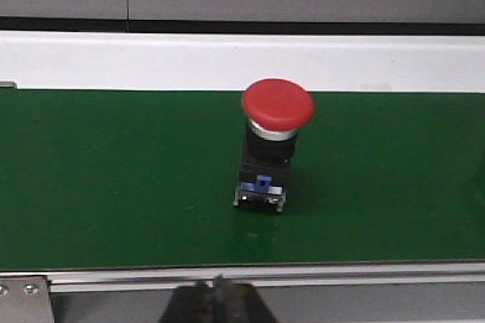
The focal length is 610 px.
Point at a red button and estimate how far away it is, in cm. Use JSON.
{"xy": [276, 104], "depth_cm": 31.1}
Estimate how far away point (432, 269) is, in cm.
34.7
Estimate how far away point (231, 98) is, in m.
0.43
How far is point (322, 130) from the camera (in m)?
0.41
